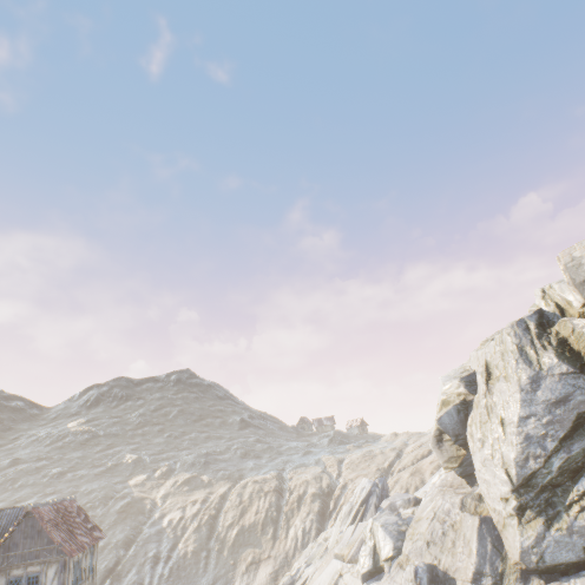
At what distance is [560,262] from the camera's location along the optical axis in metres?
20.8

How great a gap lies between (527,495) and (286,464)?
59684mm

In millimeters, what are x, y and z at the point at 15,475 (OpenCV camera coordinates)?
(-52303, 35029, 69047)

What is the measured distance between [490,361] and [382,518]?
17.9 metres

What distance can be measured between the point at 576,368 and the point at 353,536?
27.3 metres

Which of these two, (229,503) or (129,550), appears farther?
(229,503)

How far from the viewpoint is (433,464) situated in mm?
50873

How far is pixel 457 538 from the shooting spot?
85.2 feet

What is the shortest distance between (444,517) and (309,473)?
38427mm

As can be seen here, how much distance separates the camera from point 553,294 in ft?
83.1

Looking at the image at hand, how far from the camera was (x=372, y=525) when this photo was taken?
32900 millimetres

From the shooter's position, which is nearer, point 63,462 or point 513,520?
point 513,520

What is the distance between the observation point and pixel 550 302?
25.2m

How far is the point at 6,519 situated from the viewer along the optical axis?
2285cm

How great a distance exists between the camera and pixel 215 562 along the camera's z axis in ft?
144

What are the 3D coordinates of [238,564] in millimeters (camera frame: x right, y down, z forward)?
(-6486, 33058, 43371)

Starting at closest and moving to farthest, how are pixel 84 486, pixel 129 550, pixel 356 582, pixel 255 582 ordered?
pixel 356 582 → pixel 255 582 → pixel 129 550 → pixel 84 486

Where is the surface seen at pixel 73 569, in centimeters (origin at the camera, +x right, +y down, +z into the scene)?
(-1314, 1671, 2153)

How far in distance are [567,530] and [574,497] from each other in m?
1.77

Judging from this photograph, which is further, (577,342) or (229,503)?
(229,503)

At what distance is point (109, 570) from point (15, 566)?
29941 millimetres

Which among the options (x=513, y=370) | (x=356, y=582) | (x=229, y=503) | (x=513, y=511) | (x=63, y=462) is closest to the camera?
(x=513, y=511)

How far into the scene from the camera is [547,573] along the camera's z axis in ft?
67.1
